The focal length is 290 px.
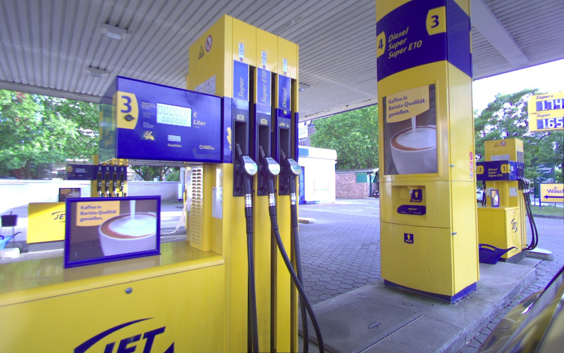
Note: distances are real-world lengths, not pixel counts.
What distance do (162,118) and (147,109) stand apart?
0.21 m

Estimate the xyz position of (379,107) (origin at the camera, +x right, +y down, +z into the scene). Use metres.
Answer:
(1.35, -0.83, 3.87)

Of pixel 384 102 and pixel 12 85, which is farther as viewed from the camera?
pixel 12 85

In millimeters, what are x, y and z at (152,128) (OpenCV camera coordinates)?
(-614, -211, 1423)

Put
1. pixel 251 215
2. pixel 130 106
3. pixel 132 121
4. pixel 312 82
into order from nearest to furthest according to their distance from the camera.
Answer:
pixel 132 121, pixel 130 106, pixel 312 82, pixel 251 215

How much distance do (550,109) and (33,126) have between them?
1614 inches

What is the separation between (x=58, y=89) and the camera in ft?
34.6

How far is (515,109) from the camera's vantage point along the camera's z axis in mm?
23822

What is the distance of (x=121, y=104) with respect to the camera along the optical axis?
1.31 meters

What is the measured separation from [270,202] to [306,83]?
8.74m

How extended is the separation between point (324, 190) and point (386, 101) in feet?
69.8

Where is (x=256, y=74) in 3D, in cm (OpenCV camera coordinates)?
(-11, -50, 153)

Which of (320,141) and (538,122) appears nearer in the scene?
(538,122)

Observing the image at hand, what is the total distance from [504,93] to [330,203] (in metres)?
15.9

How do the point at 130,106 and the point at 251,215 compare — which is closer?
the point at 130,106

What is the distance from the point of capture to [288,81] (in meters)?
1.94

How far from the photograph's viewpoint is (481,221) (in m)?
5.37

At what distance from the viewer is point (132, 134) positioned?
135cm

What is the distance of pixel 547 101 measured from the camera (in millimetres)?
16356

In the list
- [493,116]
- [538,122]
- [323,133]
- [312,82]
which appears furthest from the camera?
[323,133]

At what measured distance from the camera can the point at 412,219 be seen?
535 inches

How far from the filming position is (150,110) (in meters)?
1.18

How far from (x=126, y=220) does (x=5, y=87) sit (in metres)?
6.89
